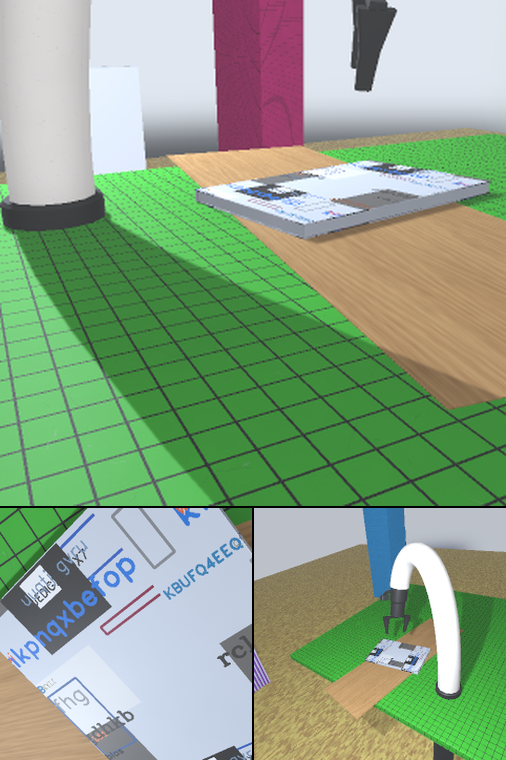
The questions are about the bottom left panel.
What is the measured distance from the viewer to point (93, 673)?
242mm

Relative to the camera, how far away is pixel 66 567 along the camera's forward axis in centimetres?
21.4

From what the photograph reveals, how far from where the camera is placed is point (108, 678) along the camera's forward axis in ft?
0.788

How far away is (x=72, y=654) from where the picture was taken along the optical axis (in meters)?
0.239

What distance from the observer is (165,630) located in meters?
0.216

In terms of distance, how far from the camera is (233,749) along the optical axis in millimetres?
241

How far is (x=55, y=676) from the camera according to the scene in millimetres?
250
